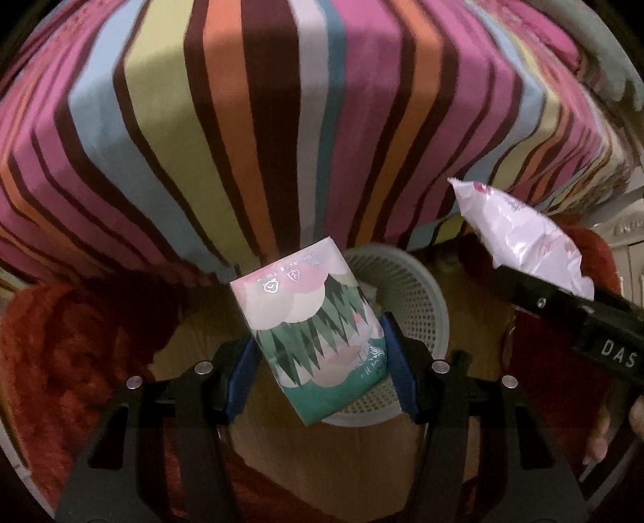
farther of point 259,135 and point 454,373 - point 259,135
point 436,185 distance to camera - 18.9cm
which nearer point 495,138 or point 363,428 - point 495,138
point 304,273 camera depth - 10.2cm
